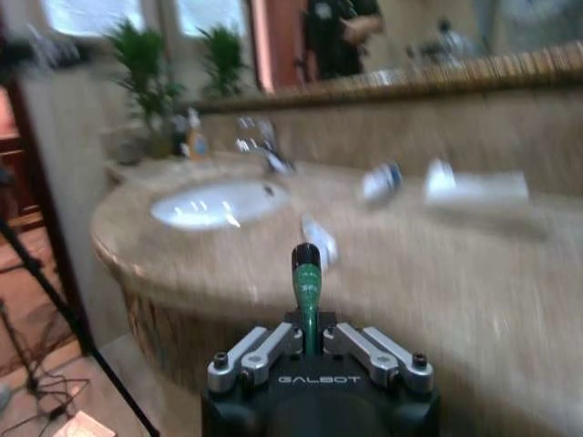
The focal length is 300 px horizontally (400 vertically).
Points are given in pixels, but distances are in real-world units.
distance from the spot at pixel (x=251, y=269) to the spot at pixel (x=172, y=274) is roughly 12.6 cm
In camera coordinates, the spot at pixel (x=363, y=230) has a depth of 46.8 cm.
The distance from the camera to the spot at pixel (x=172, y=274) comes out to 43.6 cm.
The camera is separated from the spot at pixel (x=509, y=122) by 50.6 cm.
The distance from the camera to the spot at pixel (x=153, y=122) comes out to 135.1 cm.
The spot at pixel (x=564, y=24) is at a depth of 97.1 cm.
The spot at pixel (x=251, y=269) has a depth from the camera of 40.5 cm.
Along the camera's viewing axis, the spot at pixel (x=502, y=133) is 51.7 cm out.
